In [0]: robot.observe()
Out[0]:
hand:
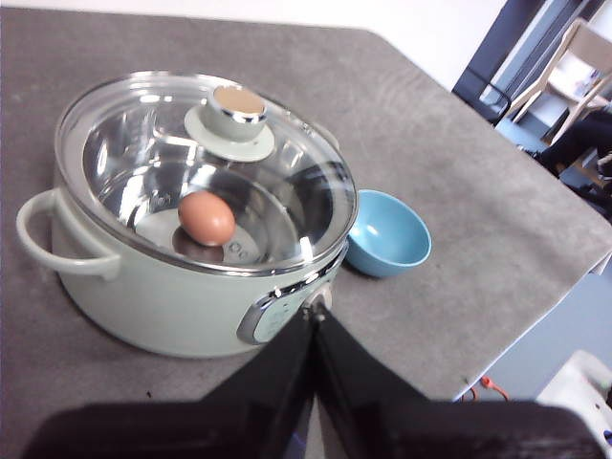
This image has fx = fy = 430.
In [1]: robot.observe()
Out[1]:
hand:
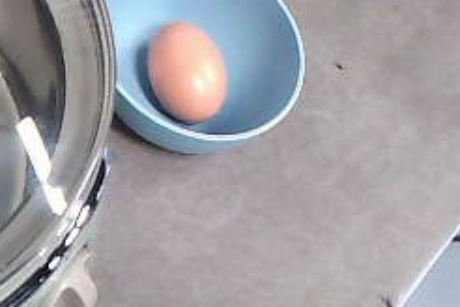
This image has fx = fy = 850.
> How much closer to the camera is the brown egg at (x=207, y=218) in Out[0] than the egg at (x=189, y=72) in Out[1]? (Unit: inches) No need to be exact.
3 inches
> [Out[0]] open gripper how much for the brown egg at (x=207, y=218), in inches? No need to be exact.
~2 inches
